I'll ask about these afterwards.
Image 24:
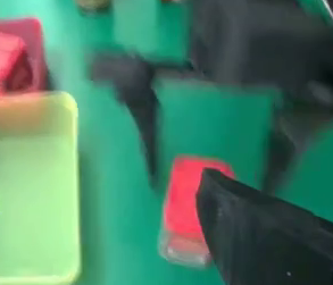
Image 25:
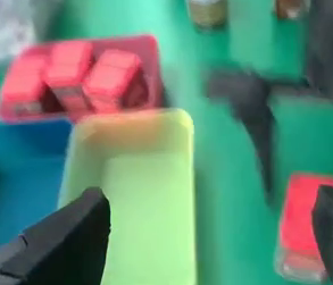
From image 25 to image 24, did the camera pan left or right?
Right.
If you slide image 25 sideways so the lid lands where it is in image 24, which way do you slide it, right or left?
Left.
